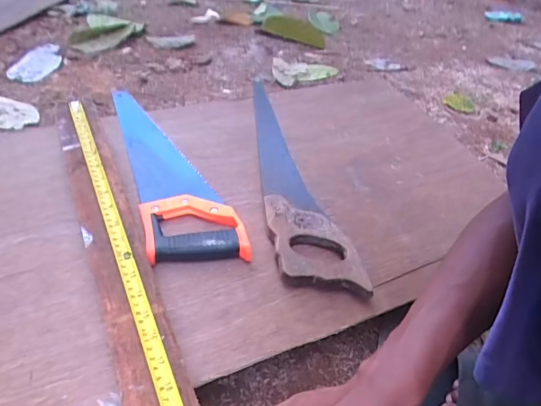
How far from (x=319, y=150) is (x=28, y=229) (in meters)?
0.428

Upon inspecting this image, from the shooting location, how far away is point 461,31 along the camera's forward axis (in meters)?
1.519

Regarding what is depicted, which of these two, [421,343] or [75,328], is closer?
[421,343]

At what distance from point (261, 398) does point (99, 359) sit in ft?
0.587

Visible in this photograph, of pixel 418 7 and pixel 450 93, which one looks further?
pixel 418 7

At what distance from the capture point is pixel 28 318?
1.529ft

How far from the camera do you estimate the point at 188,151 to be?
0.676m

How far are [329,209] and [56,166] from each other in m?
0.399

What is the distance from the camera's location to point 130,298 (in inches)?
17.21

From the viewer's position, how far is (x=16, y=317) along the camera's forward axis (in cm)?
46.7

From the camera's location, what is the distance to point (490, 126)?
972 mm

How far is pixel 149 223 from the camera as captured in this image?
548 millimetres

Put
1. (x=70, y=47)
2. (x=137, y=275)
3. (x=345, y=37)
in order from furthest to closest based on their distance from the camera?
(x=345, y=37) → (x=70, y=47) → (x=137, y=275)

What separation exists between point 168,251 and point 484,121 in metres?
0.836

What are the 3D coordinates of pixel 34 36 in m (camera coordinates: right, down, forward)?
(-0.648, -0.460, 1.223)

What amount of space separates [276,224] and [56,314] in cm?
26.3

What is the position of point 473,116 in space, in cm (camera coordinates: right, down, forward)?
(49.4, -20.9, 100.5)

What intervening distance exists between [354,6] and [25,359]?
5.178ft

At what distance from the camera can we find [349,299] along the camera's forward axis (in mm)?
498

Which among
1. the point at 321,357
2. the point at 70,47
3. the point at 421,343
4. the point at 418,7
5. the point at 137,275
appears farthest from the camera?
the point at 418,7

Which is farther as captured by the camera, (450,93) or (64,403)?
(450,93)

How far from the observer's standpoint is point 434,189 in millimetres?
654

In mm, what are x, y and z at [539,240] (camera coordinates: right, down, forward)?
(152, 21, 230)
